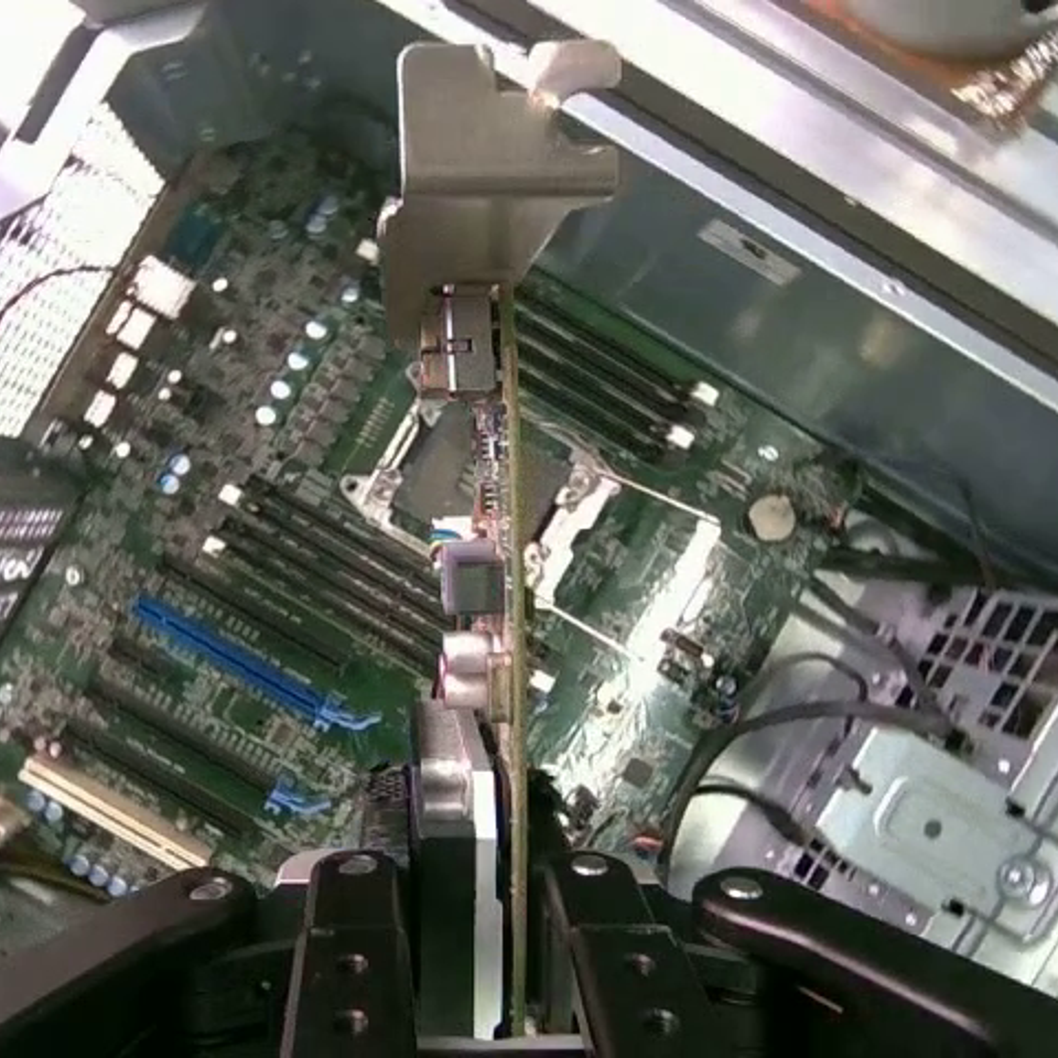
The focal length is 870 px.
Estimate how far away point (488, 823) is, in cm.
11.9
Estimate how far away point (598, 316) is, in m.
0.366
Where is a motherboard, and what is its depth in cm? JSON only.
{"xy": [217, 655], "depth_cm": 35.9}
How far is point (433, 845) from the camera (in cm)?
11.7
